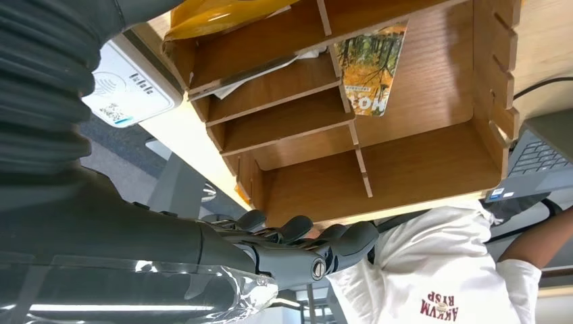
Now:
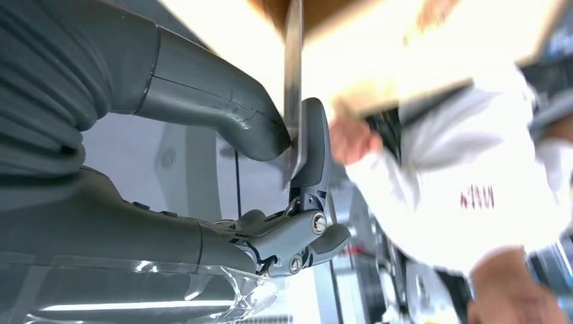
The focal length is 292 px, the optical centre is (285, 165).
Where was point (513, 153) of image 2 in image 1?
[476, 272]
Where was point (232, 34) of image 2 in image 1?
[225, 169]
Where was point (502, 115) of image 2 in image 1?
[465, 234]
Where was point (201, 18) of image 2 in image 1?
[201, 159]
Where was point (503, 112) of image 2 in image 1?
[465, 231]
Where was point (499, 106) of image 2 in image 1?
[462, 225]
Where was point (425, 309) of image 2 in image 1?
out of view
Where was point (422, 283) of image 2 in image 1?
out of view
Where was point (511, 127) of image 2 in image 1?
[473, 247]
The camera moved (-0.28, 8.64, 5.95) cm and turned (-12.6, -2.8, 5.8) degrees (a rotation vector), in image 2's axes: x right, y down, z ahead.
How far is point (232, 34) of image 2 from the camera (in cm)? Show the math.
Match in image 1: (225, 169)
Lens distortion: small
Without the rotation = (225, 169) rotated by (12.6, 2.8, -5.8) degrees = (236, 110)
Parallax in y = 110 - 34 = 76 px
Pixels from centre = 110 - 165 = -55 px
Depth = (focal length * move down - pixels from centre * move ahead) / parallax = (292 * 8.64 - (-55) * 5.95) / 76 = (2522.88 - (-327.25)) / 76 = 2850.13 / 76 = 37.5 cm
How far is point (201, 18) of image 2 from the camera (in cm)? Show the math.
Match in image 1: (201, 159)
Lens distortion: small
Without the rotation = (201, 159) rotated by (12.6, 2.8, -5.8) degrees = (211, 102)
Parallax in y = 102 - 18 = 84 px
Pixels from centre = 102 - 165 = -63 px
Depth = (focal length * move down - pixels from centre * move ahead) / parallax = (292 * 8.64 - (-63) * 5.95) / 84 = (2522.88 - (-374.85)) / 84 = 2897.73 / 84 = 34.5 cm
